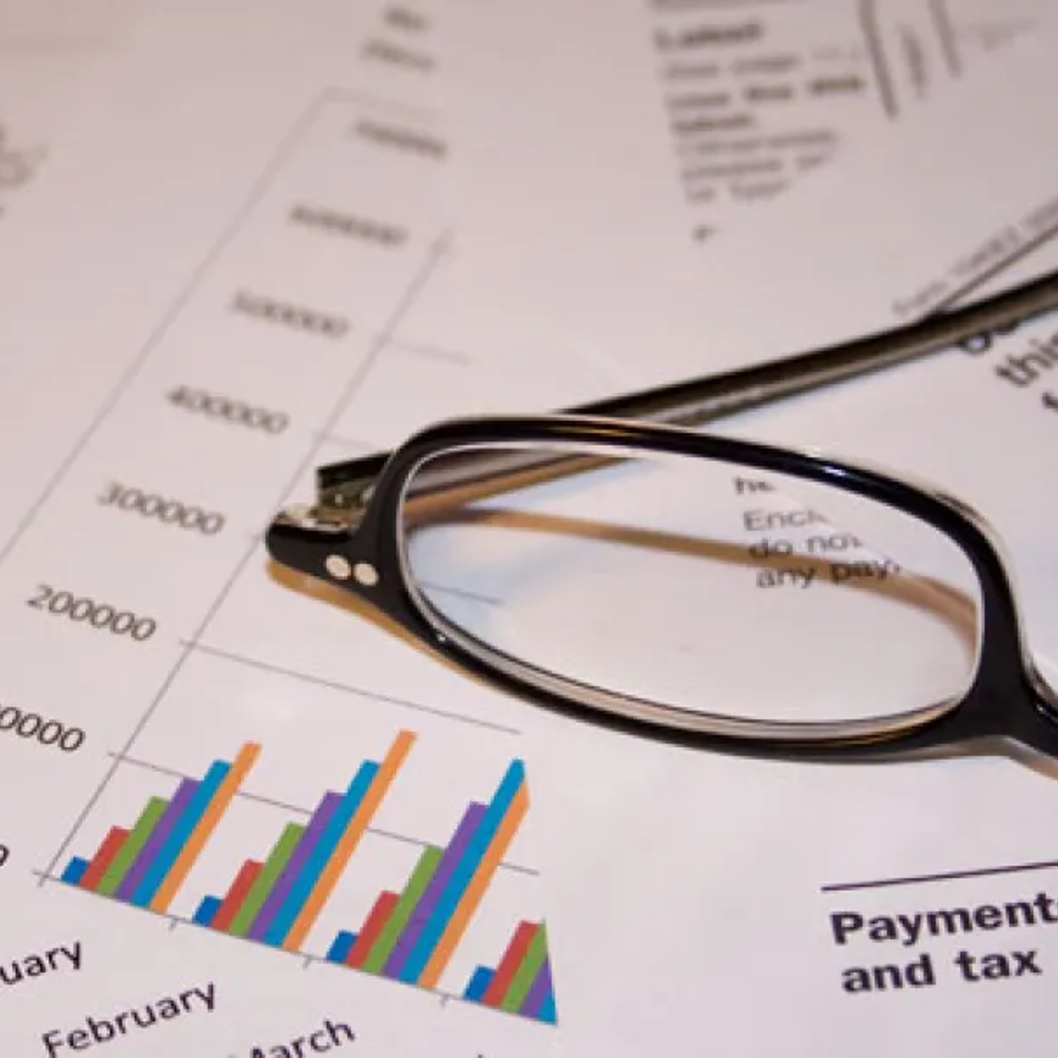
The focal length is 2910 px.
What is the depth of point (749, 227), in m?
0.27
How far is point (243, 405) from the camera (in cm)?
25.4
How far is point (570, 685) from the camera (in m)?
0.23
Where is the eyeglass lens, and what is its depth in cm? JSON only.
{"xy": [695, 583], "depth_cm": 23.9}
